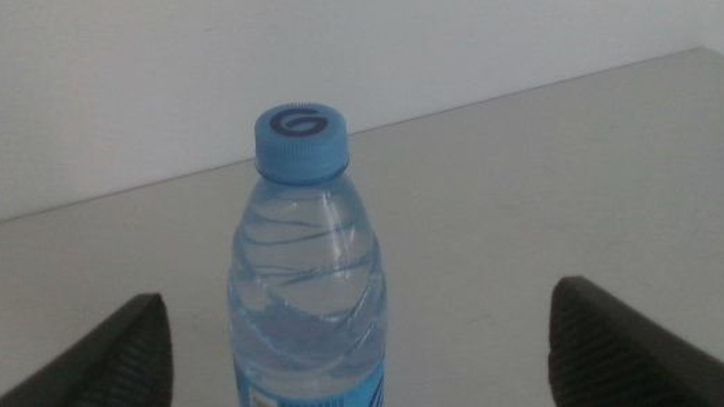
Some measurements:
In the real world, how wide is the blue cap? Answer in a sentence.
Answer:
A gripper closing on the blue cap needs an opening of about 3.1 cm.
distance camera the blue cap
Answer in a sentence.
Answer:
Along the camera's viewing axis, the blue cap is 21.2 cm out.
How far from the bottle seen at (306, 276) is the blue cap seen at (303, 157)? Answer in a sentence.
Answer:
The estimated distance from the bottle seen at (306, 276) to the blue cap seen at (303, 157) is 4.6 cm.
